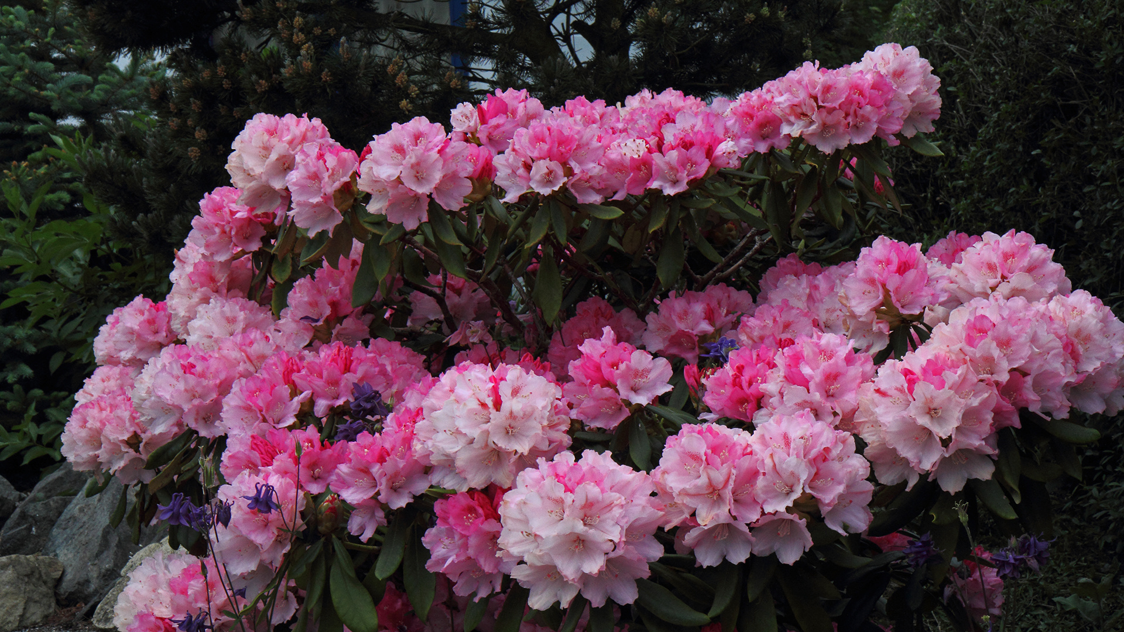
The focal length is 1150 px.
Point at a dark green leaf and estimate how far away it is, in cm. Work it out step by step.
Position in the image: (418, 578)
Endpoints: (413, 538), (424, 621)
Size in the image = sqrt((424 - 413)^2 + (621 - 538)^2) = 84 px
True size ≈ 7.5 cm
Depth = focal length * true size / size in the image = 1150 * 7.5 / 84 = 102.7 cm
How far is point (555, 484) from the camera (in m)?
0.886
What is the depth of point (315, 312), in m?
1.342
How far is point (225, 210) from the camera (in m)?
1.370
